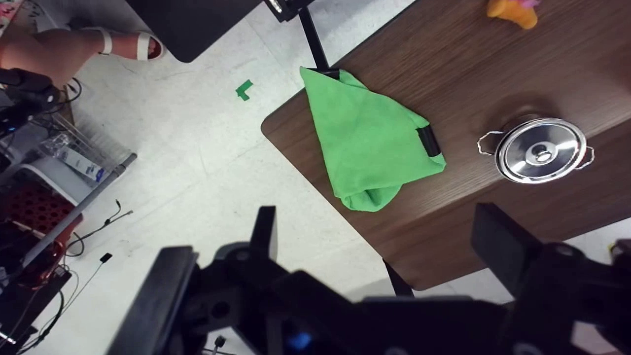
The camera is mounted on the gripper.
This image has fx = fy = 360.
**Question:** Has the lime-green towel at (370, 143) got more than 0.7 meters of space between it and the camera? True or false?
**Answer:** false

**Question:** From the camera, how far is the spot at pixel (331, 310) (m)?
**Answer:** 0.08

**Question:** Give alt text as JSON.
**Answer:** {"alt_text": "View past a gripper's dark jaws of a green cloth and a lidded silver pot on a brown wooden table"}

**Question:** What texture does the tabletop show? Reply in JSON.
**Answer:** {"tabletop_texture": "wood grain"}

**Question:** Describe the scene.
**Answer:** A robot gripper's dark jaws frame a view down onto a brown wooden table. A green cloth and a small silver pot with a lid rest on it, with an orange object near the top edge. Around it is a pale floor, with a cluttered area of wires and equipment at the left.

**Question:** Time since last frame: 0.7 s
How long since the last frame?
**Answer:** It has been 0.7 s since the last frame.

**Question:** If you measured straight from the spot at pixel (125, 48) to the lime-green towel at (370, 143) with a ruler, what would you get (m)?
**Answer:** 1.04

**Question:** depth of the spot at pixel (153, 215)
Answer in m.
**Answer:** 1.83

